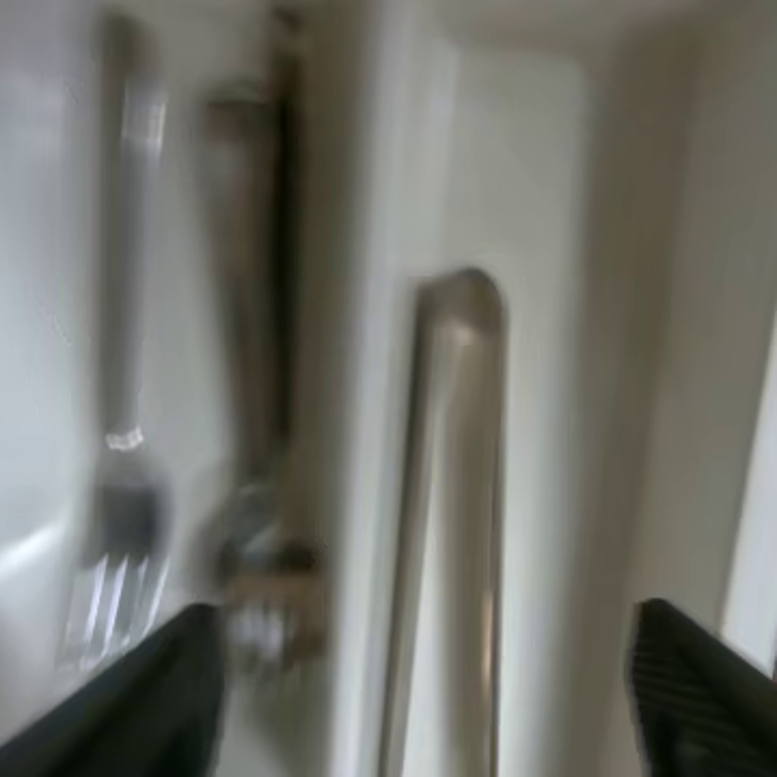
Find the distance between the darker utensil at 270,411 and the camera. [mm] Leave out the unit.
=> 211
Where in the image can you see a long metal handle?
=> 454,519
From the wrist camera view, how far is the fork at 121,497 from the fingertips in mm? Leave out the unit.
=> 153
